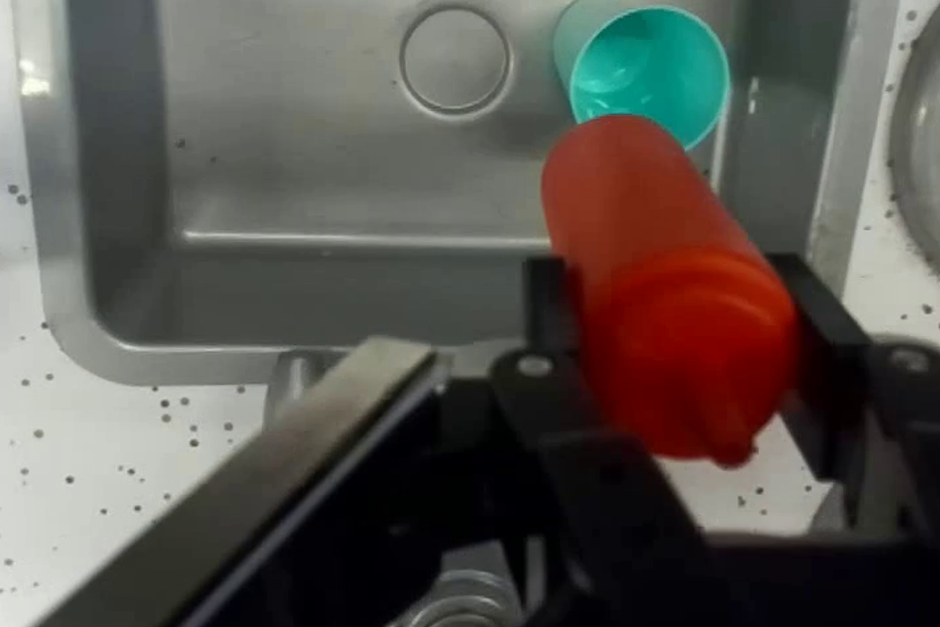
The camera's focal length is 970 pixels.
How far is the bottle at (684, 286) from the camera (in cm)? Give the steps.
Real size ~ 3.0 cm
Opposite edges: (577, 316), (772, 263)
Apparent size = sqrt((772 - 577)**2 + (316 - 263)**2) = 202 px
Distance = focal length * real size / apparent size = 970 * 3.0 / 202 = 14.4 cm
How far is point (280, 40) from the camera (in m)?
0.336
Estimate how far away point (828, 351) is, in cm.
13.7
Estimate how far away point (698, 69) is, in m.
0.283
